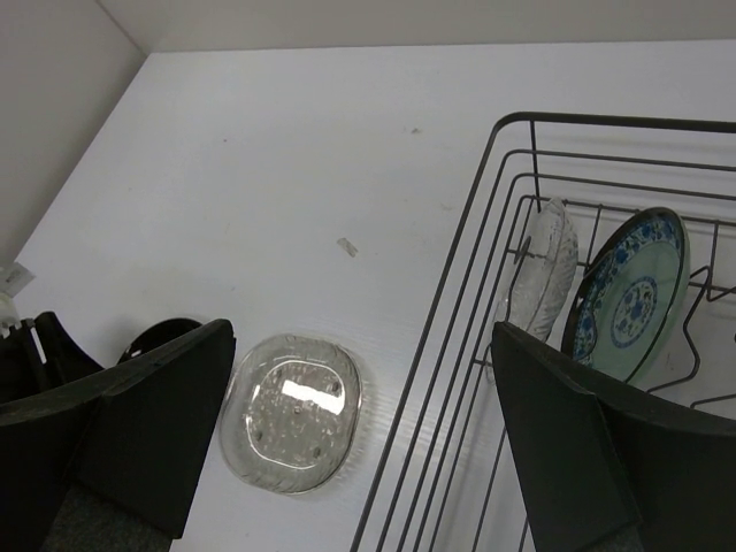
Which way must the blue-patterned plate seen at column 627, row 304 move to reach the dish rack seen at column 443, row 493, left or right? left
Toward the dish rack seen at column 443, row 493 in the image: is the blue-patterned plate seen at column 627, row 304 moved up or down? down
Would a 18cm advance along the gripper axis leave the fingertips short of the level of the blue-patterned plate seen at column 627, row 304? Write 1 for yes and 0 for no. 0
